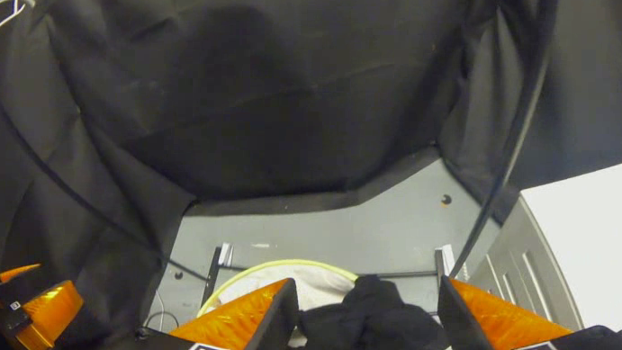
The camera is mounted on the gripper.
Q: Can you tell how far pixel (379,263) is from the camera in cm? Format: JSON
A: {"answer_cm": 100.6}
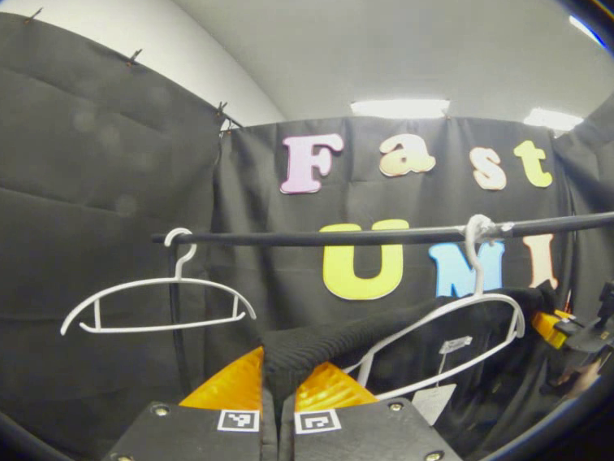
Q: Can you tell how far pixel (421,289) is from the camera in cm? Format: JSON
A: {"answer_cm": 81.7}
